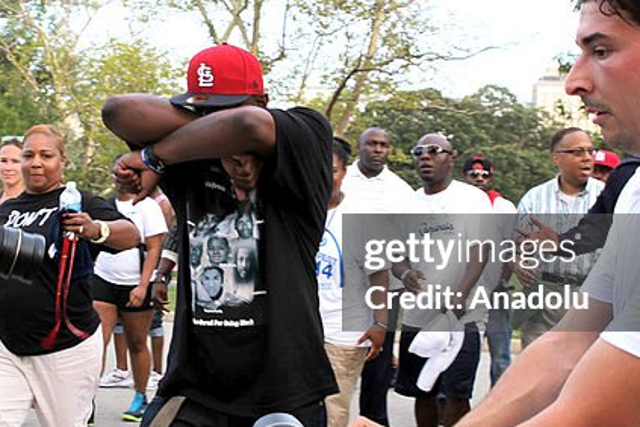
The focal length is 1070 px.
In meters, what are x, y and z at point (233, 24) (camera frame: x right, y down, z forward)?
(-2.30, -5.06, 28.43)

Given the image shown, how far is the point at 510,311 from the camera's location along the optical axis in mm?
8121

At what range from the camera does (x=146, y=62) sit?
27796 mm

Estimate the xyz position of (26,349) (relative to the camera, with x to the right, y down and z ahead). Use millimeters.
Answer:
(-1482, 685, 5373)

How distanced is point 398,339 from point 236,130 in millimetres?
4755

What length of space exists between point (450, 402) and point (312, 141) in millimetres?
3981

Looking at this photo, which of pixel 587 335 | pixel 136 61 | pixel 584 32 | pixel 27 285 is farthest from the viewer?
pixel 136 61

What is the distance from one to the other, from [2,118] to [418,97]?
13227mm

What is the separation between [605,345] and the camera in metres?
1.77

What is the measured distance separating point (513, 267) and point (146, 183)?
11.5 feet

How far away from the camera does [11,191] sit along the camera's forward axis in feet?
24.8

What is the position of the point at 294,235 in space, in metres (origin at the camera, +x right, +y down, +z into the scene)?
(-0.09, 0.07, 3.56)

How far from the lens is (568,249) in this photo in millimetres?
6615

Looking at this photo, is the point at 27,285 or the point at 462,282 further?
the point at 462,282

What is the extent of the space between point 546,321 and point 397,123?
32943mm

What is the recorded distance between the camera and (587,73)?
2.01 m

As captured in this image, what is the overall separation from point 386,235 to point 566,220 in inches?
45.1

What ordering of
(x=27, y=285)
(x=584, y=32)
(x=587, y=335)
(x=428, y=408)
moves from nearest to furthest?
(x=584, y=32)
(x=587, y=335)
(x=27, y=285)
(x=428, y=408)

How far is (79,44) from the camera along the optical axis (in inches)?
1174

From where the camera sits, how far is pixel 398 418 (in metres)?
8.96

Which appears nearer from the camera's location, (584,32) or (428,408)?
(584,32)

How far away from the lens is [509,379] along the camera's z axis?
7.83 ft

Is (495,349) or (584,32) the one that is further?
(495,349)
